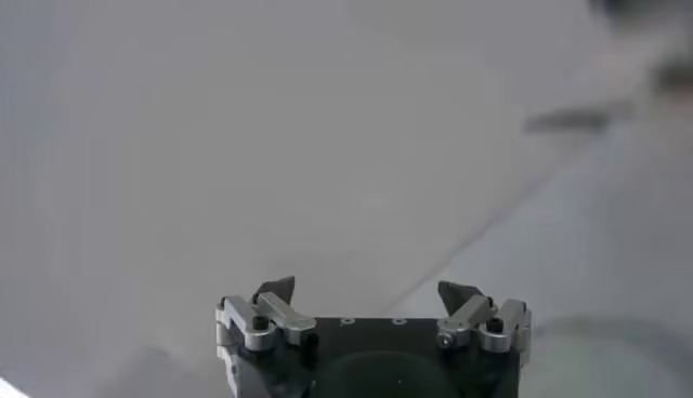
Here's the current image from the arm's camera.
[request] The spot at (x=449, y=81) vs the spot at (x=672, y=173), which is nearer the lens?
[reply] The spot at (x=672, y=173)
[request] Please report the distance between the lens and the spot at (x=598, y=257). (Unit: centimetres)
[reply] 37.2cm
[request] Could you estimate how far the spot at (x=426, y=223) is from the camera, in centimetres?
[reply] 63.0cm
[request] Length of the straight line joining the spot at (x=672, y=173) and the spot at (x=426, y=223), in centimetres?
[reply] 33.9cm
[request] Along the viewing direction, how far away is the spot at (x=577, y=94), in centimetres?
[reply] 54.0cm
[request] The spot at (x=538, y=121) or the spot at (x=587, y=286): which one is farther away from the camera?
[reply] The spot at (x=538, y=121)
